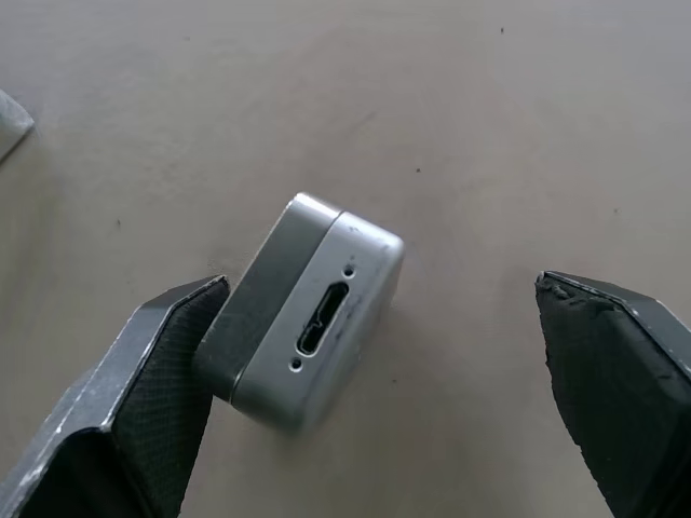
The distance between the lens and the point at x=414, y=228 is 12.0 centimetres.
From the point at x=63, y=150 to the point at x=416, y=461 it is 13.4 centimetres.
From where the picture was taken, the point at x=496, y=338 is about 10.3 centimetres away.
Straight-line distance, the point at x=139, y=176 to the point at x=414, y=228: 8.4 centimetres.
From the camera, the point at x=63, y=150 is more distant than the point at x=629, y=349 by 6.6 centimetres.
